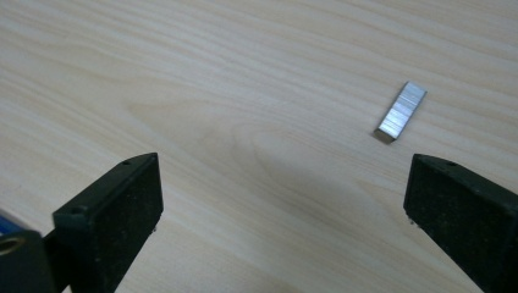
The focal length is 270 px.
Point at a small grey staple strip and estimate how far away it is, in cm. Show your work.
Pixel: (412, 94)
Opposite edges: (393, 105), (410, 116)
Apparent span = √((410 - 393)² + (116 - 105)²) = 20 px
Real span ≈ 1.2 cm
Depth = focal length · real span / apparent span = 270 · 1.2 / 20 = 16.2 cm
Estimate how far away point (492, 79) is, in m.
0.163
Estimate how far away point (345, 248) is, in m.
0.150
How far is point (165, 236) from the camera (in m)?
0.162
